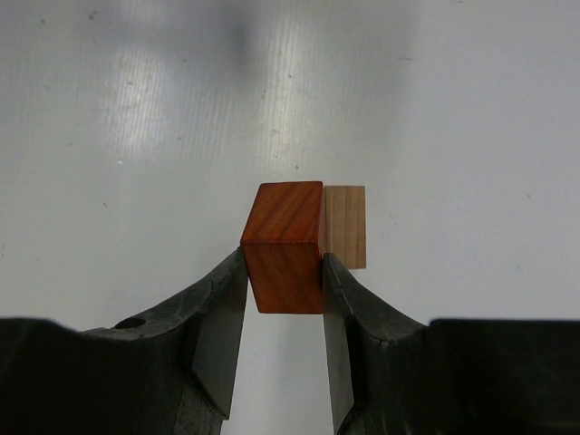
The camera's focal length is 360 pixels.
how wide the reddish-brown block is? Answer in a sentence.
Edge to edge, the reddish-brown block spans 3.1 centimetres.
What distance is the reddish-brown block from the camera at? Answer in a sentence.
Measured from the camera, the reddish-brown block is 13.7 centimetres away.
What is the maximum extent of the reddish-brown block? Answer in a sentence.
The span of the reddish-brown block along its longest direction is 5.7 centimetres.
